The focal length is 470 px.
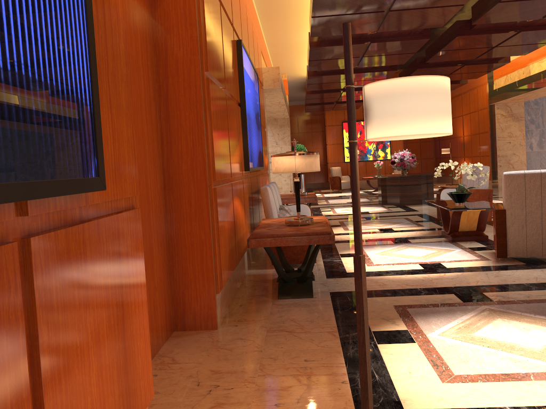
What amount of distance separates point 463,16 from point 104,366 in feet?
35.4

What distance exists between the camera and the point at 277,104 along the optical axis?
12.0 m

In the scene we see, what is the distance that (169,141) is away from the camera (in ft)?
11.2

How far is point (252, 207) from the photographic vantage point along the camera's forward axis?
5.83 meters

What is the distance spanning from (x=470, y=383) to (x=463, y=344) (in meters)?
0.53

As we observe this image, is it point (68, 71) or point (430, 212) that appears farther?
point (430, 212)

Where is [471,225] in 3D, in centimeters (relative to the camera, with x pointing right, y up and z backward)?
(269, -54, -639)

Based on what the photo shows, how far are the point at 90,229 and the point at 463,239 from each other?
5.86 m

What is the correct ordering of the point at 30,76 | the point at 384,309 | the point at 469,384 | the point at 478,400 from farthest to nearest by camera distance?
the point at 384,309
the point at 469,384
the point at 478,400
the point at 30,76

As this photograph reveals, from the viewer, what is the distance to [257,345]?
122 inches

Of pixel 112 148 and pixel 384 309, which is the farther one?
pixel 384 309

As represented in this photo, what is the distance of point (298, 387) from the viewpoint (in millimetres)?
2479

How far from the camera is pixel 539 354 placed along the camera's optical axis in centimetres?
270

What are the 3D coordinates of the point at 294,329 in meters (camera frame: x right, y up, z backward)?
(0.15, -1.03, -3.37)

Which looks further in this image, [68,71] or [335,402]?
[335,402]

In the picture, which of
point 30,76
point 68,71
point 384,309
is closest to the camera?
point 30,76

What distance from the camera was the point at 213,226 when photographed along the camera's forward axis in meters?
3.46

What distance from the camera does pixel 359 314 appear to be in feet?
5.57

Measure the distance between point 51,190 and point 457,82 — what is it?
1466cm

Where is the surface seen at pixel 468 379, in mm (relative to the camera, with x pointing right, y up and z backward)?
(1019, -1010, -2458)

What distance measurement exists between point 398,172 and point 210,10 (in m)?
16.9

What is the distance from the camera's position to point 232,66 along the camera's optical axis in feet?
15.7

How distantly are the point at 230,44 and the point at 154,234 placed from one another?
7.65 feet
